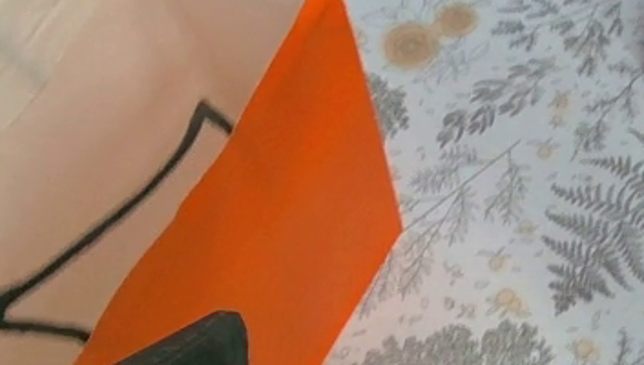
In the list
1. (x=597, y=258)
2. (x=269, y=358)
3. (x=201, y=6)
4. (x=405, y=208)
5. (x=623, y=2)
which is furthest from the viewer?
(x=623, y=2)

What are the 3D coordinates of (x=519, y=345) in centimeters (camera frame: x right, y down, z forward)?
(12.5, 10.4, 48.6)

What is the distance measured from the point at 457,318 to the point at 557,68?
20.0cm

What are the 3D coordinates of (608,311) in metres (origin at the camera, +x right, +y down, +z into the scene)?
(0.185, 0.084, 0.484)

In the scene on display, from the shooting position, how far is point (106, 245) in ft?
1.430

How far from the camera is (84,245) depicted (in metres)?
0.418

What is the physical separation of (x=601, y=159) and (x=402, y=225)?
0.146 meters

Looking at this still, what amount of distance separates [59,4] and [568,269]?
33.2 centimetres

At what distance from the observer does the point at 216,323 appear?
14.1 cm

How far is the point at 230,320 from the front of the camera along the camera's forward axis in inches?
5.86

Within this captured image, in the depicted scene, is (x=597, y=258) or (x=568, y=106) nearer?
(x=597, y=258)

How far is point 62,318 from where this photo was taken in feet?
1.401

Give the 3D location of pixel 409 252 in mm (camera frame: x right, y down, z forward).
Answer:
(59, 47, 521)

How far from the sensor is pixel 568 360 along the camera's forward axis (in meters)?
0.477

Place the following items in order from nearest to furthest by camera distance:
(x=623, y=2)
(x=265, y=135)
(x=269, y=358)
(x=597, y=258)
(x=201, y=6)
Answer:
(x=265, y=135) → (x=201, y=6) → (x=269, y=358) → (x=597, y=258) → (x=623, y=2)

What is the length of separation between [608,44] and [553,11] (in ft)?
0.160

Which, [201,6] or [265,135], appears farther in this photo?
[201,6]

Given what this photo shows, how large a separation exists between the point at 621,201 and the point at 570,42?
5.11 inches

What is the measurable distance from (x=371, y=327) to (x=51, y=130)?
23.3 centimetres

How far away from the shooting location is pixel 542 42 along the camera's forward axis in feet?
1.860

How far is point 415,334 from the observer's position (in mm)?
500

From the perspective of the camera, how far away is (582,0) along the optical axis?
57.6 cm

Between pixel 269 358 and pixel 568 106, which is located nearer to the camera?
pixel 269 358
